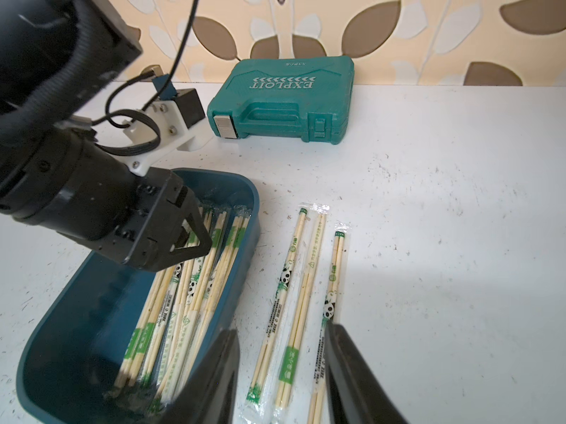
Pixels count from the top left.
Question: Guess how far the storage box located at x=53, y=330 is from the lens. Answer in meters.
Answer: 0.222m.

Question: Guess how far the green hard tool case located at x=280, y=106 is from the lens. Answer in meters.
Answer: 0.407m.

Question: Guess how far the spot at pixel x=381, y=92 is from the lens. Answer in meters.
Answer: 0.479m.

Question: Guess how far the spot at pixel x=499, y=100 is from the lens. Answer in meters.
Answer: 0.422m.

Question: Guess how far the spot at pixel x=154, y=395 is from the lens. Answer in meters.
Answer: 0.228m.

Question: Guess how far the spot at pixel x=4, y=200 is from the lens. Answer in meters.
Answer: 0.119m.

